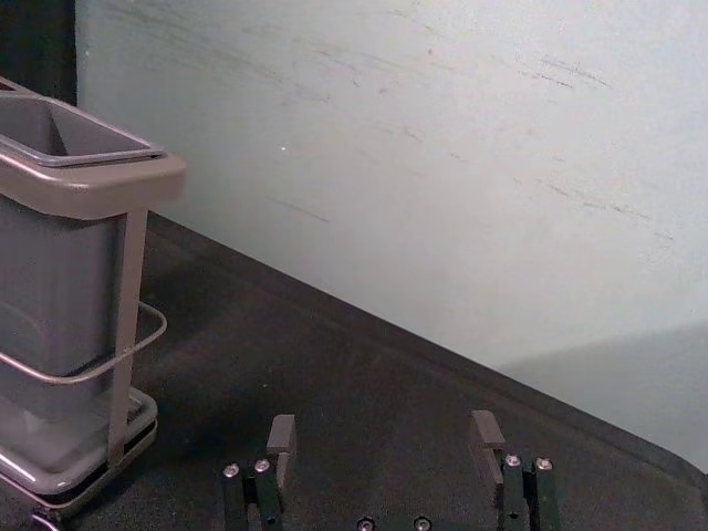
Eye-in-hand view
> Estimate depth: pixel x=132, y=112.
30 in
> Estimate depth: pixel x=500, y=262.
26 in
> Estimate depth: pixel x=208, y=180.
30 in
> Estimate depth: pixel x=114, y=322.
7 in
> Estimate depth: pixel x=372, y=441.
11 in
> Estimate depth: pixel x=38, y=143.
7 in
